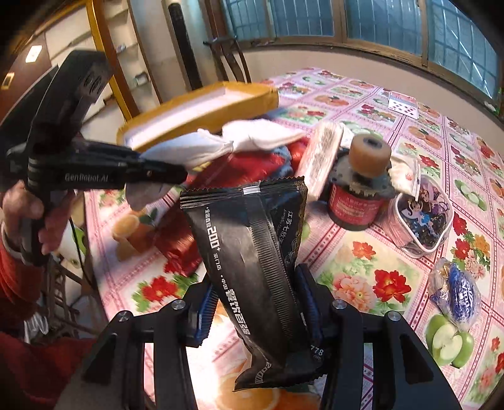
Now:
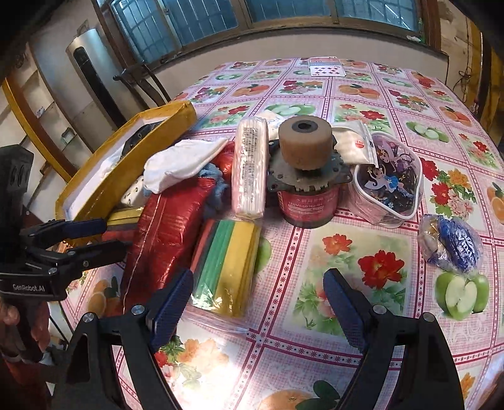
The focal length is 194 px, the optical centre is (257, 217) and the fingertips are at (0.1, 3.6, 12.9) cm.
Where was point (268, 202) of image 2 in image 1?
[320, 196]
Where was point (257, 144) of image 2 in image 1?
[331, 144]
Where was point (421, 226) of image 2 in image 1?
[436, 266]
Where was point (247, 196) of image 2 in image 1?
[310, 179]
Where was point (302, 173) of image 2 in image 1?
[358, 178]
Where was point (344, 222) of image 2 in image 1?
[374, 236]
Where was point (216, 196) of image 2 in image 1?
[280, 174]
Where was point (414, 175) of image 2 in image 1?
[444, 222]
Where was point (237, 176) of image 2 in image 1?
[308, 161]
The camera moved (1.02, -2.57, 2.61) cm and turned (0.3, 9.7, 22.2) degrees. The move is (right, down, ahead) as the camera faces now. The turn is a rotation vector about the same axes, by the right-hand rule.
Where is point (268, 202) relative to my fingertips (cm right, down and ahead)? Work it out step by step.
Same point in image 1: (320, 196)
Lens distortion: too large to triangulate
Depth ~ 18.5 cm
Right of the camera = (x - centre x) * depth / focal length = (268 - 257) * 18.5 / 194 = 1.0 cm
Down from the camera = (y - centre y) * depth / focal length = (202 - 217) * 18.5 / 194 = -1.4 cm
From the fingertips = (right, down, depth) - fingertips = (1.0, -1.4, 18.5) - (0.1, 3.6, 12.9) = (0.9, -5.0, 5.6) cm
Between the fingers? no
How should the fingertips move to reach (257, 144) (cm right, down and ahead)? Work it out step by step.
Same point in image 1: (331, 144)
Lens distortion: too large to triangulate
Depth ~ 13.6 cm
Right of the camera ~ 0.0 cm
Down from the camera ~ -5.4 cm
From the fingertips = (right, down, depth) - fingertips = (0.0, -5.4, 13.6) - (0.1, 3.6, 12.9) = (-0.1, -9.0, 0.7) cm
Between the fingers? no
